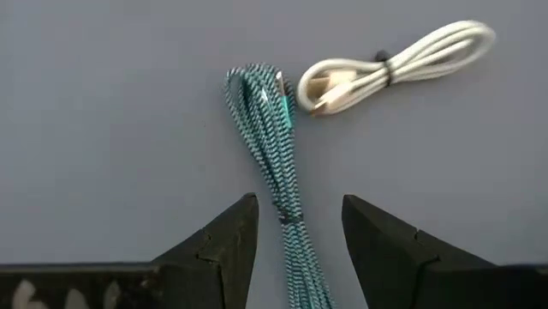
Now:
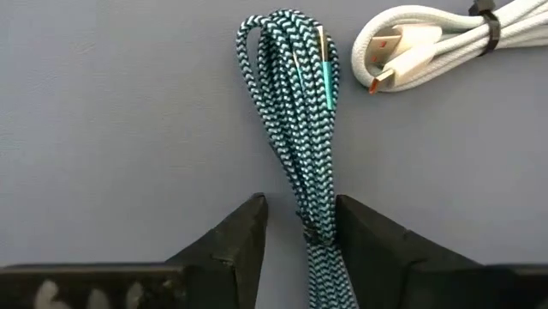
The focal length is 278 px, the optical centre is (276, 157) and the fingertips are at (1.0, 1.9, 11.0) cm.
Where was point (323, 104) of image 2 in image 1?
[285, 124]
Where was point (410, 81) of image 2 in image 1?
[338, 107]
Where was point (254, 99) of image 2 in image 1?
[237, 124]
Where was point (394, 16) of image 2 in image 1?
[324, 66]
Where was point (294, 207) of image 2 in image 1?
[270, 198]
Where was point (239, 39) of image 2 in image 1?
[226, 83]
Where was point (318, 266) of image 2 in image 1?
[291, 238]
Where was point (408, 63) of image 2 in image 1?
[333, 96]
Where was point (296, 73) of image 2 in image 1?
[266, 105]
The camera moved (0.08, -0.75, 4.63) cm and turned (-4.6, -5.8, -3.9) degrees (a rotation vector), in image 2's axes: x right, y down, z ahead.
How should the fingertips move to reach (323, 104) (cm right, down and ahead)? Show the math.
In image 1: (285, 124)
Lens distortion: small
With the camera's turn undone = (285, 124) rotated by (4.6, 5.8, 3.9) degrees = (317, 102)
Parallax in x = 317 - 323 = -6 px, too small to triangulate
Depth by eye ≈ 9.1 cm
Right of the camera = (x - centre x) × depth / focal length = (323 - 276) × 9.1 / 278 = 1.5 cm
Down from the camera = (y - centre y) × depth / focal length = (104 - 157) × 9.1 / 278 = -1.7 cm
Offset = (right, down, depth) - fingertips = (1.5, -1.7, 9.1) - (1.0, 1.9, 11.0) = (0.5, -3.6, -1.9) cm
Between the fingers? no
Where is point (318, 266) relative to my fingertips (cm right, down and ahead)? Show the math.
In image 1: (291, 238)
Lens distortion: small
With the camera's turn undone = (291, 238) rotated by (4.6, 5.8, 3.9) degrees = (314, 217)
Parallax in y = 217 - 266 = -49 px
Pixels from centre = 217 - 157 = 60 px
Depth = (focal length × move down - pixels from centre × move ahead) / parallax = (278 × (-0.75) - 60 × 4.63) / (-49) = (-208.5 - 277.8) / (-49) = -486.3 / (-49) = 9.9 cm
Right of the camera = (x - centre x) × depth / focal length = (318 - 276) × 9.9 / 278 = 1.5 cm
Down from the camera = (y - centre y) × depth / focal length = (266 - 157) × 9.9 / 278 = 3.9 cm
Offset = (right, down, depth) - fingertips = (1.5, 3.9, 9.9) - (1.0, 1.9, 11.0) = (0.5, 2.0, -1.1) cm
Between the fingers? maybe
